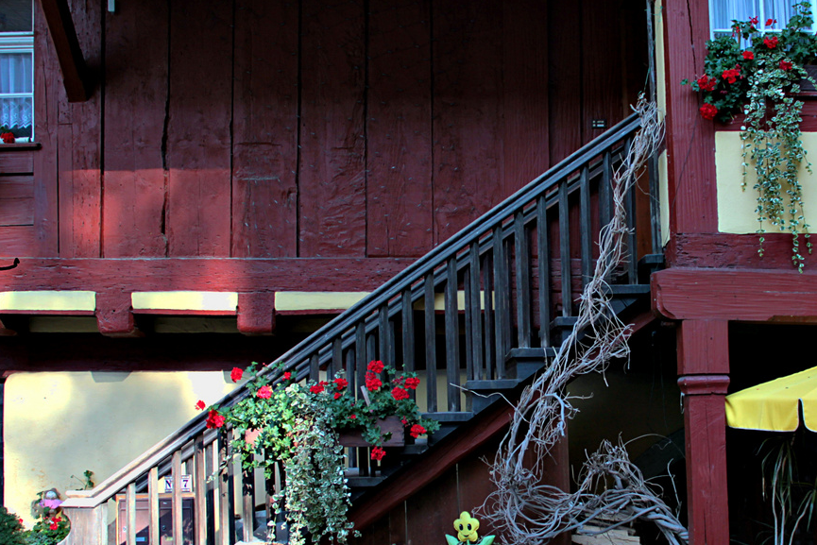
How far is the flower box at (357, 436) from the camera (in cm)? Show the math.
Endpoints: (339, 433), (404, 433)
Physical size ≈ 34.7 cm
Size in pixels = 404 - 339 = 65 px
Focal length ≈ 930 px
Depth = focal length × physical size / size in pixels = 930 × 34.7 / 65 = 496.5 cm
